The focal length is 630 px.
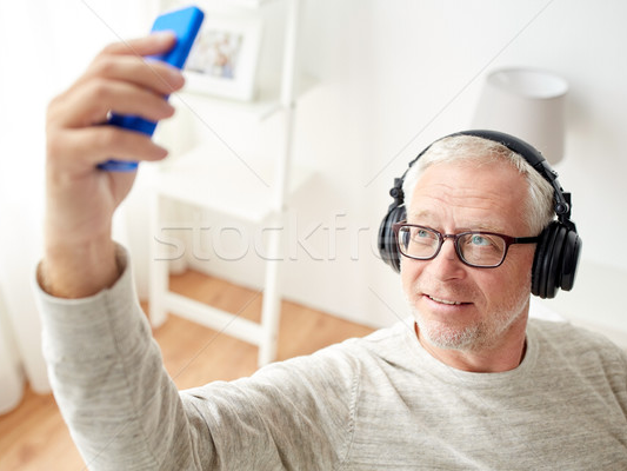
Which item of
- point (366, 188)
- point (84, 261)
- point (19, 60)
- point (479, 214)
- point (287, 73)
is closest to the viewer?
point (84, 261)

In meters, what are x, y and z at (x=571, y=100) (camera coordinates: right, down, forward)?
(0.65, -0.34, 1.58)

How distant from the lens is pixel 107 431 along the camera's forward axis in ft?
1.76

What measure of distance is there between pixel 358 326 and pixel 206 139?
738 mm

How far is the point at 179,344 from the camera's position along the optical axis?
1.05m

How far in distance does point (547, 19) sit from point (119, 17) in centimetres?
100

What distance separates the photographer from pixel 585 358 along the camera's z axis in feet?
3.35

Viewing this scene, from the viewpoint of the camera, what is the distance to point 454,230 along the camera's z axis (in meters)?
0.88

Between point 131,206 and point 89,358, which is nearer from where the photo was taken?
point 89,358

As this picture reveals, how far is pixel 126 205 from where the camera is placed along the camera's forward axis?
153 cm

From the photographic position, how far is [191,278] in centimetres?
178

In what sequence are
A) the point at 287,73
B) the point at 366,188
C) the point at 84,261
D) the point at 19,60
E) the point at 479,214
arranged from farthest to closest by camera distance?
the point at 366,188
the point at 287,73
the point at 19,60
the point at 479,214
the point at 84,261

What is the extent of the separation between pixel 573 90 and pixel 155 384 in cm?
138

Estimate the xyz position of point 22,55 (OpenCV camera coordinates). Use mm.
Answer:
(-605, -374, 1308)

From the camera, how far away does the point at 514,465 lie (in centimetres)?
87

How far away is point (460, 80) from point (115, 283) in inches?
53.7

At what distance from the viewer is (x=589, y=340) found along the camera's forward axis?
105cm

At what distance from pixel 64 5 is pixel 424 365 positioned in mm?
972

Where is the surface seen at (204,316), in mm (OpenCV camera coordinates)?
(-234, 172, 1342)

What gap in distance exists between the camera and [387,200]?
1.87 metres

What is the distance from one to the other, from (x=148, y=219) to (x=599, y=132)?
1.20 m

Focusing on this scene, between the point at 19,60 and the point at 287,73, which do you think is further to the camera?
the point at 287,73

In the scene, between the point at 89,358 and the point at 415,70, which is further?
the point at 415,70
